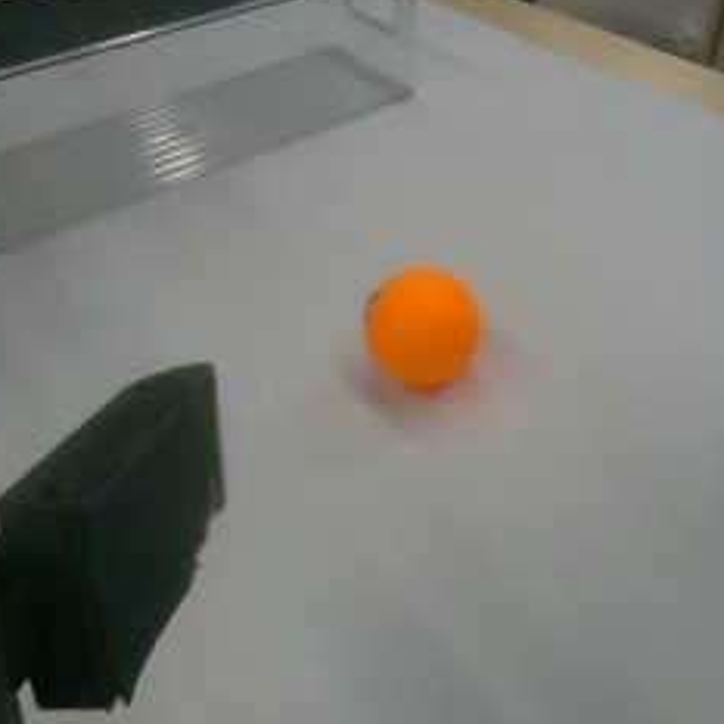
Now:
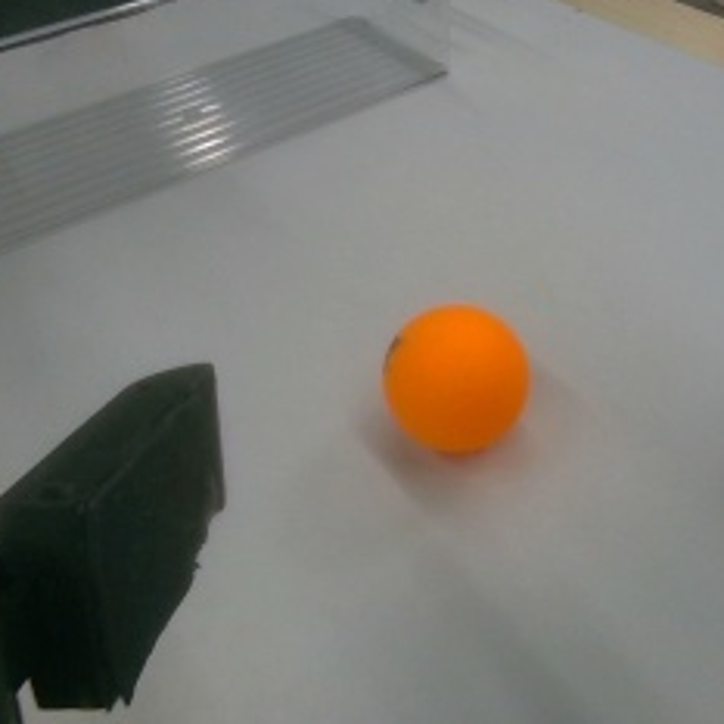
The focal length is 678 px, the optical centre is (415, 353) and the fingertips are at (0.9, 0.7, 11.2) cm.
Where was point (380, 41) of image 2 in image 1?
[355, 67]
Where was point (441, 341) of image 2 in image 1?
[411, 295]
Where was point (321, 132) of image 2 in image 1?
[305, 143]
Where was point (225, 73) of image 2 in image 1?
[220, 92]
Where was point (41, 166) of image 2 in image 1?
[61, 170]
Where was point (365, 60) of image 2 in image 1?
[341, 82]
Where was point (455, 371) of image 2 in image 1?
[421, 316]
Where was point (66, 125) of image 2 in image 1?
[85, 134]
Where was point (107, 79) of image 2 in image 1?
[121, 95]
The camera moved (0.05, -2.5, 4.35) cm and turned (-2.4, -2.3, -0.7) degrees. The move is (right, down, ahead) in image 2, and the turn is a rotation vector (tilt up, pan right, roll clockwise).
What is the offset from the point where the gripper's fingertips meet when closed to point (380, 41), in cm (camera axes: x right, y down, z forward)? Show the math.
Match in image 1: (355, 67)
Lens distortion: small
Without the rotation = (355, 67) rotated by (2.4, 2.3, 0.7) degrees = (385, 33)
Disparity in y = 33 - 41 = -8 px, too small to triangulate
Estimated depth ~ 31.8 cm
Right of the camera = (x - centre x) * depth / focal length = (380 - 415) * 31.8 / 678 = -1.6 cm
Down from the camera = (y - centre y) * depth / focal length = (41 - 353) * 31.8 / 678 = -14.6 cm
From the fingertips = (right, down, depth) - fingertips = (-1.6, -14.6, 31.8) - (0.9, 0.7, 11.2) = (-2.5, -15.3, 20.6) cm
Would closing now pinch that exact spot? no
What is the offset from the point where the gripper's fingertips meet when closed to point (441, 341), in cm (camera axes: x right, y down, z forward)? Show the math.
Match in image 1: (411, 295)
Lens distortion: small
Without the rotation = (411, 295) rotated by (2.4, 2.3, 0.7) degrees = (439, 266)
Disparity in y = 266 - 341 = -75 px
Pixels from centre = 266 - 353 = -87 px
Depth = (focal length * move down - pixels from centre * move ahead) / disparity = (678 * (-2.5) - (-87) * 4.35) / (-75) = (-1695 - (-378.45)) / (-75) = -1316.55 / (-75) = 17.6 cm
Right of the camera = (x - centre x) * depth / focal length = (441 - 415) * 17.6 / 678 = 0.7 cm
Down from the camera = (y - centre y) * depth / focal length = (341 - 353) * 17.6 / 678 = -0.3 cm
From the fingertips = (right, down, depth) - fingertips = (0.7, -0.3, 17.6) - (0.9, 0.7, 11.2) = (-0.2, -1.0, 6.4) cm
Would closing now pinch that exact spot? no
